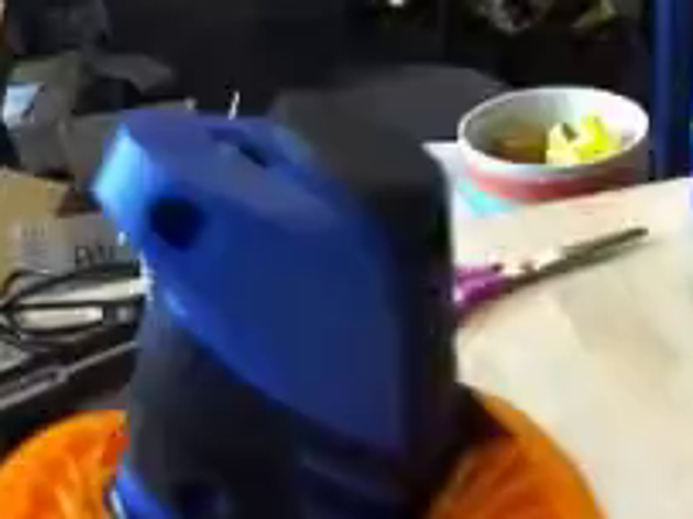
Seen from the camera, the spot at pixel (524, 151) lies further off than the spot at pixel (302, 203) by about 96.0 cm.
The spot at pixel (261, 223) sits 15.3 cm from the camera.
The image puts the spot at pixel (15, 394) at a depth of 31.4 cm.
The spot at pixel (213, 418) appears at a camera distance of 15.8 cm.
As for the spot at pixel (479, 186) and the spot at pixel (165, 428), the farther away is the spot at pixel (479, 186).
